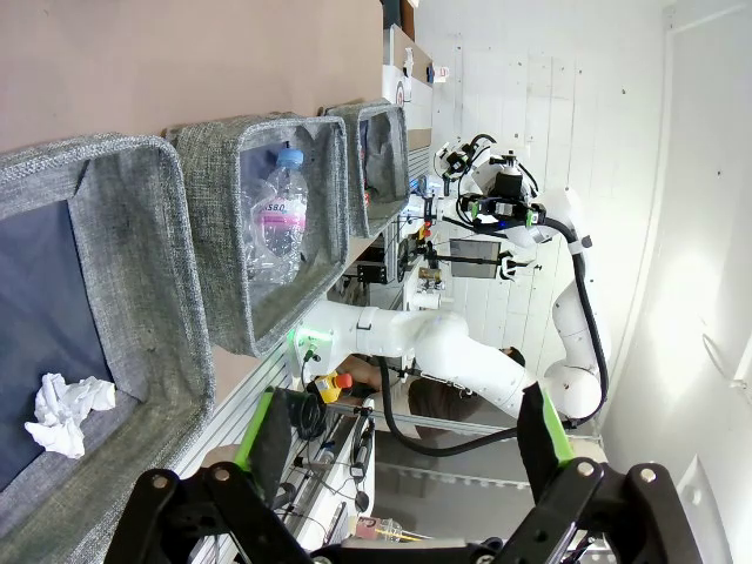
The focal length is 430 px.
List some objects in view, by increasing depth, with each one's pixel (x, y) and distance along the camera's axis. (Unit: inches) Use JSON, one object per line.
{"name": "crumpled white tissue", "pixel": [60, 408], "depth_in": 8.8}
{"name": "gray fabric bin", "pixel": [123, 196], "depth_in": 10.3}
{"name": "gray fabric bin", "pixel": [243, 316], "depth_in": 14.4}
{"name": "clear plastic bottle", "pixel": [282, 219], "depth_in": 18.6}
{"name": "gray fabric bin", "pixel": [377, 145], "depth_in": 34.6}
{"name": "gray box", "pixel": [463, 248], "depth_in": 97.6}

